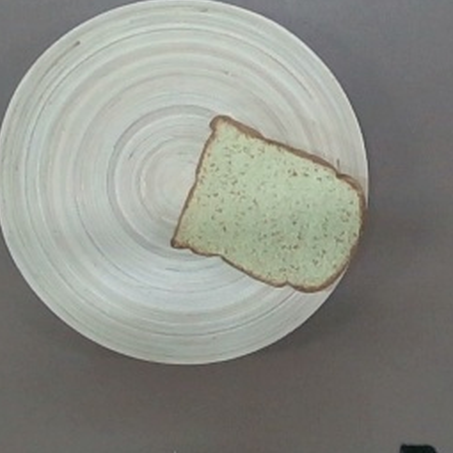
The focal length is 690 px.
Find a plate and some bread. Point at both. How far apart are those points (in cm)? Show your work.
Plate: at (103, 132), depth ≈ 56.4 cm
Bread: at (269, 208), depth ≈ 54.8 cm
Difference in the image plane ≈ 14.8 cm
Depth difference = 56.4 − 54.8 = 1.6 cm
Total distance = √(difference in the image plane² + depth difference²) = √(14.8² + 1.6²) = 14.9 cm
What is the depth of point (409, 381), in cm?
62.0
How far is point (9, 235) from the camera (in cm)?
55.7
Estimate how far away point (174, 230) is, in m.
0.584
